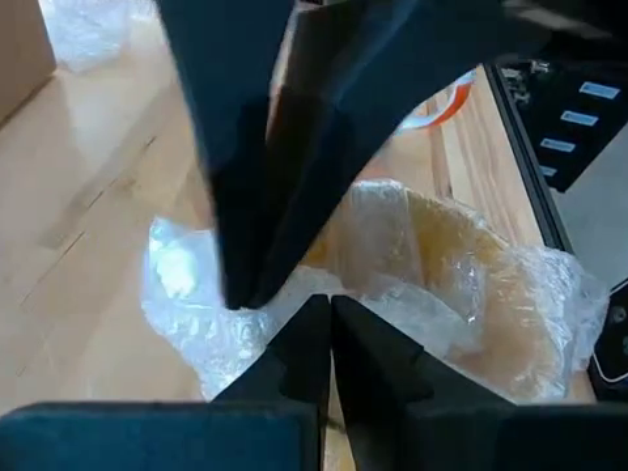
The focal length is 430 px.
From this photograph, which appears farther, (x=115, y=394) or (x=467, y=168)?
(x=467, y=168)

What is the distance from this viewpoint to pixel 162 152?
27.7 cm

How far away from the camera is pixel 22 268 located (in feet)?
0.675

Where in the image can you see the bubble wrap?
(295, 300)

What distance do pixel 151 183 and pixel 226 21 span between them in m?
0.204

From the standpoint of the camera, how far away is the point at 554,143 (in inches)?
24.32

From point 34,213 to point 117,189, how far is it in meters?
0.046

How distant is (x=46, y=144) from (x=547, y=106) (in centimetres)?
59.0

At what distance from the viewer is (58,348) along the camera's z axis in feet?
0.604

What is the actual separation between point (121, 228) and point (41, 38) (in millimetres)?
186

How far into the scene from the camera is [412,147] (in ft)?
1.068

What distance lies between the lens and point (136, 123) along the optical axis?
29.0 centimetres

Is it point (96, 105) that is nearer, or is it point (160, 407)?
point (160, 407)

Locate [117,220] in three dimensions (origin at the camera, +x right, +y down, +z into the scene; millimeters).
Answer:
(-112, -9, 235)

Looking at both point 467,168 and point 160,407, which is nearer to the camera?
point 160,407

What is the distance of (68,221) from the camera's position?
0.229 meters

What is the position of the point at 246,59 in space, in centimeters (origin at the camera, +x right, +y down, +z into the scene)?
(-1.2, -3.2, 7.7)

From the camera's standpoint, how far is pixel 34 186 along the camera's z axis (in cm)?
24.0
